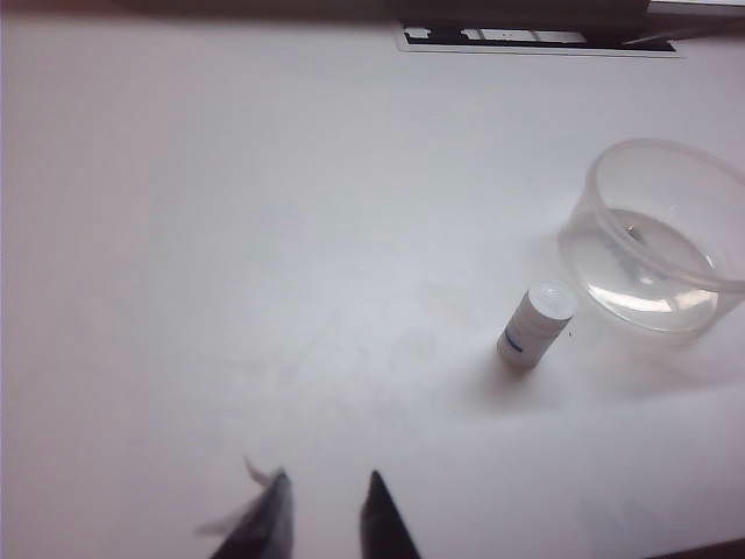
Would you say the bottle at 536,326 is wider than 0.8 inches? yes
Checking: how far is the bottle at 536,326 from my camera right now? 0.339 meters
